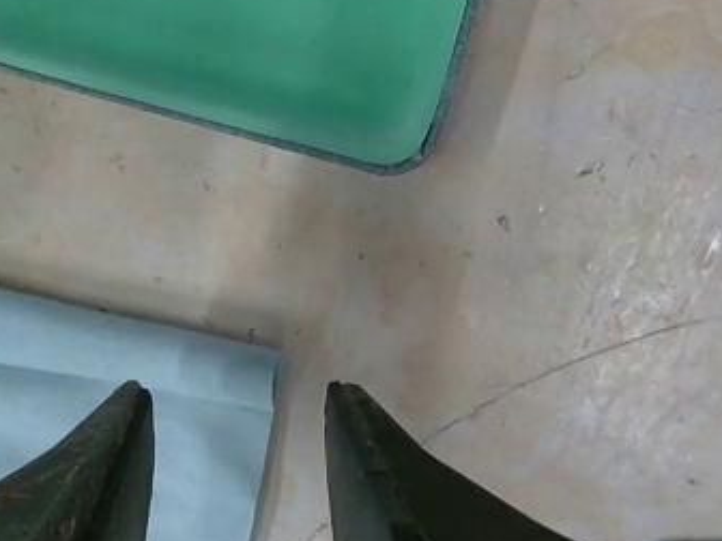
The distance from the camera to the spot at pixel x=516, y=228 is 0.16 m.
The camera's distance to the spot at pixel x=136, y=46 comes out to 0.16 m.
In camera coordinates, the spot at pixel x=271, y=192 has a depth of 0.16 m.
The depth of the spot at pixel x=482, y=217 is 0.16 m.
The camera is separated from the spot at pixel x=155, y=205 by 0.17 m.
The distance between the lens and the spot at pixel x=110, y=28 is 0.16 m.
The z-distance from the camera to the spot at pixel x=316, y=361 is 0.17 m.
